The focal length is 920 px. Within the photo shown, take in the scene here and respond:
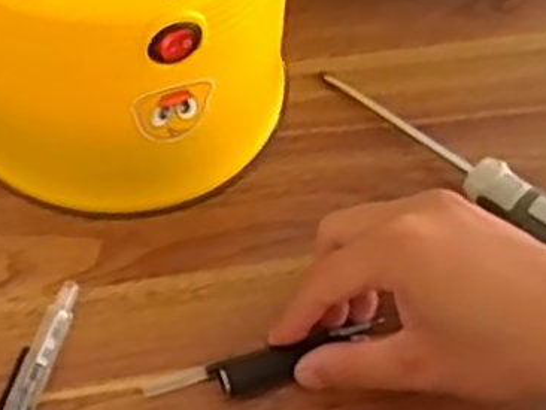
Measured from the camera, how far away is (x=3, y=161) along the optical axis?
1.391ft

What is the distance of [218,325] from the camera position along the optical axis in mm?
401

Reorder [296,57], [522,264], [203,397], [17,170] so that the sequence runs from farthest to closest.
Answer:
[296,57] → [17,170] → [203,397] → [522,264]

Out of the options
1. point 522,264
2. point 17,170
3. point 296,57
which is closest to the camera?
point 522,264

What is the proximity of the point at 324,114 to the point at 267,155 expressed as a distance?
4.2 centimetres

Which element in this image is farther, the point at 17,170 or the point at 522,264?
the point at 17,170

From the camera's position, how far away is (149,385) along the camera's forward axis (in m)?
0.38

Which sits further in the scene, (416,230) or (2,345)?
(2,345)

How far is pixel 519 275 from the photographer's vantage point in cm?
32.6

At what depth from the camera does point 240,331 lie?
1.320ft

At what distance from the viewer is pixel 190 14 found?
1.151ft

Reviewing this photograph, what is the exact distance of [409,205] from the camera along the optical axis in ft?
1.16

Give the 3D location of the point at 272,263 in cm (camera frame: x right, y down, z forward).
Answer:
(0.0, 2.7, 42.2)

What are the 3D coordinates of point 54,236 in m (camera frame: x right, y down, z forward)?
(-0.101, 0.014, 0.418)

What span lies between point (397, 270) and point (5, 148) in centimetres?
19.3

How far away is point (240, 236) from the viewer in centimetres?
43.2

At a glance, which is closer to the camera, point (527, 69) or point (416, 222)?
point (416, 222)

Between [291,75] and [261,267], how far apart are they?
12.4 cm

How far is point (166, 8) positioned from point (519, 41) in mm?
258

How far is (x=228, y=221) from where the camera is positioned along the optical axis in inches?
17.17

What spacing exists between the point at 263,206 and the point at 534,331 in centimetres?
15.9

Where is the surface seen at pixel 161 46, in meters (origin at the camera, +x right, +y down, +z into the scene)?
(-0.043, -0.061, 0.353)

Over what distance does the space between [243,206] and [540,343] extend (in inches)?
6.59
